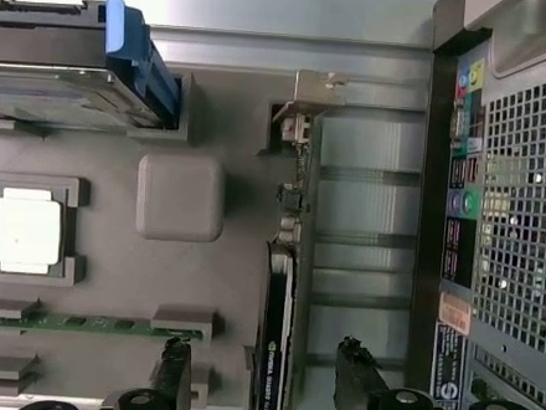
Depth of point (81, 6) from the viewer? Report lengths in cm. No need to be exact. Around 15 centimetres.
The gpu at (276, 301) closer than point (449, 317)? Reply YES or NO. YES.
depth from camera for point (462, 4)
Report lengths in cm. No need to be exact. Around 26 centimetres.
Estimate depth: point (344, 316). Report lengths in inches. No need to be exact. Around 12 inches.
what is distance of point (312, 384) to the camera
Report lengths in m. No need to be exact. Around 0.32 metres.
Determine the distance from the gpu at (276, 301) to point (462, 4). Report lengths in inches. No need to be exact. Around 7 inches.
